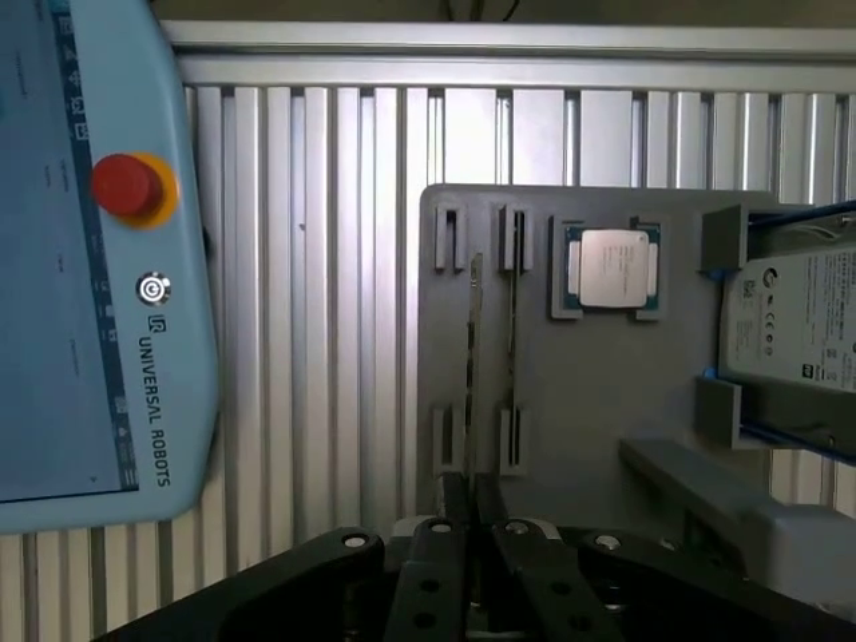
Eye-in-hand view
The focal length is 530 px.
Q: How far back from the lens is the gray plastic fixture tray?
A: The camera is 0.30 m from the gray plastic fixture tray.
